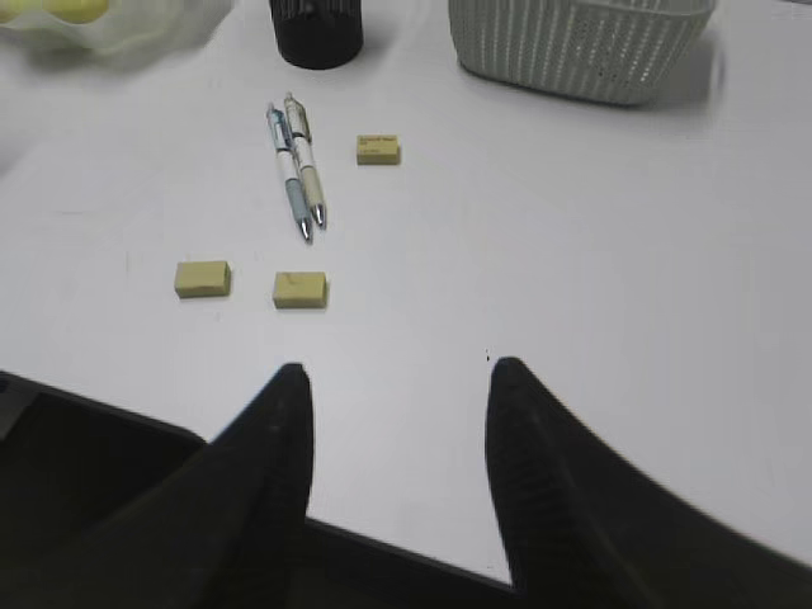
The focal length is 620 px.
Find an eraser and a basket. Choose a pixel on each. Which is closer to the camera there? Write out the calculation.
Eraser: at (198, 279), depth ≈ 38.9 cm
Basket: at (610, 51), depth ≈ 45.6 cm
Comparison: 38.9 < 45.6
Closer: eraser
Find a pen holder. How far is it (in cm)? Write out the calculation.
Position in the image: (320, 32)
Edges: (275, 34), (362, 34)
Size in the image = 362 - 275 = 87 px
True size ≈ 7.1 cm
Distance from the camera = focal length · true size / size in the image = 620 · 7.1 / 87 = 50.6 cm
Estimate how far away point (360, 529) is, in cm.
31.7
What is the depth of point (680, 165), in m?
0.46
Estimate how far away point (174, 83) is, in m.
0.52
